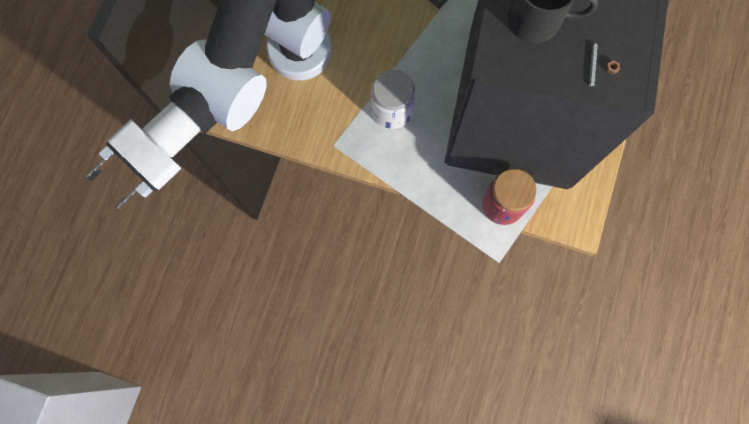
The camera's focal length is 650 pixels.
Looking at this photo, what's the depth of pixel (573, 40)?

~0.94 metres

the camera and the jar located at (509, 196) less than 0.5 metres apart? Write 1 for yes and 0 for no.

0

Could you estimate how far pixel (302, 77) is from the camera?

~1.35 metres

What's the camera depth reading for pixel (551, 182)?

~1.28 metres

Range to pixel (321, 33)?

~1.26 metres

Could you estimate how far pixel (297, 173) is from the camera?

~2.29 metres

